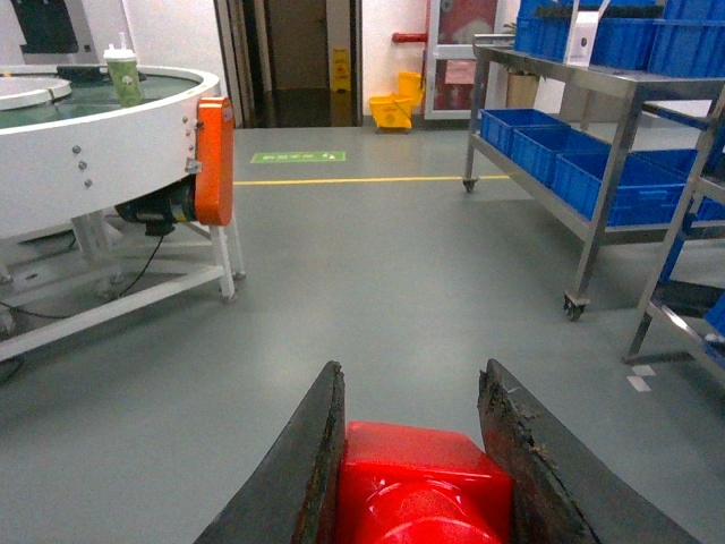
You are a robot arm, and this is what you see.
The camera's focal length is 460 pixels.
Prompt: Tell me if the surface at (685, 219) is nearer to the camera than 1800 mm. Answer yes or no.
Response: yes

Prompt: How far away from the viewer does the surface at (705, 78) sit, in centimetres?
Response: roughly 142.0 cm

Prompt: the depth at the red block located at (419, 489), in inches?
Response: roughly 2.9 in

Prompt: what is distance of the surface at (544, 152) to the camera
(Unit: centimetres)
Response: roughly 204.1 cm

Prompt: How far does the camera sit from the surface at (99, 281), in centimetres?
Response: roughly 196.2 cm

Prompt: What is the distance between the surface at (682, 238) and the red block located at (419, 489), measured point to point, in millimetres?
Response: roughly 1600 mm

